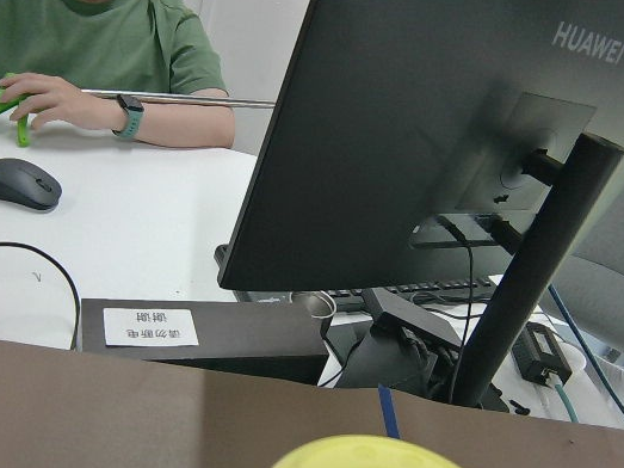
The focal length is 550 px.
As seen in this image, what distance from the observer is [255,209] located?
0.426 m

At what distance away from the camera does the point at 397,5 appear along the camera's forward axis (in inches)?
14.32

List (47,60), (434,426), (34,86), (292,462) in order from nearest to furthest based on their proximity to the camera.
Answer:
(292,462)
(434,426)
(34,86)
(47,60)

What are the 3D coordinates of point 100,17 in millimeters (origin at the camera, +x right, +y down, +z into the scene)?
(-399, -409, 1054)

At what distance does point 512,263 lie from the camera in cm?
52.2

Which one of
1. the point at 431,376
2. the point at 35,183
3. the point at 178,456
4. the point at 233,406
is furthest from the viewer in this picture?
the point at 35,183

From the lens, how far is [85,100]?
874 millimetres

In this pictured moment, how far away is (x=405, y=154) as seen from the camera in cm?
45.0

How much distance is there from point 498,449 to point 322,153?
0.917 feet

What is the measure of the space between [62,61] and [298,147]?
82.7 cm

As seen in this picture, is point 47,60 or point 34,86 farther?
point 47,60

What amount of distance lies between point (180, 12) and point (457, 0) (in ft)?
2.893

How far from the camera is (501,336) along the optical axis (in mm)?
537

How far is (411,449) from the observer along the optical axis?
14.6 cm

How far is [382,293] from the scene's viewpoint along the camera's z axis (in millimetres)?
662

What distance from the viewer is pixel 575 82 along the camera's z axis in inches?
19.32

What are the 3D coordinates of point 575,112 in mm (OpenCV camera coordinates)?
(245, -112, 515)

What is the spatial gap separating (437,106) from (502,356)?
0.879 feet

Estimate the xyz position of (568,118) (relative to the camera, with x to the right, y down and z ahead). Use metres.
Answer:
(0.239, -0.107, 0.516)

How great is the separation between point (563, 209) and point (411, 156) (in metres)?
0.145

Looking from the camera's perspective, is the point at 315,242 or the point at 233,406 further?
the point at 315,242

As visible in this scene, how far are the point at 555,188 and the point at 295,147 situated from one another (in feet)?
0.793

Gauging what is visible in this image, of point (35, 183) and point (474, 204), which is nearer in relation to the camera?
point (474, 204)
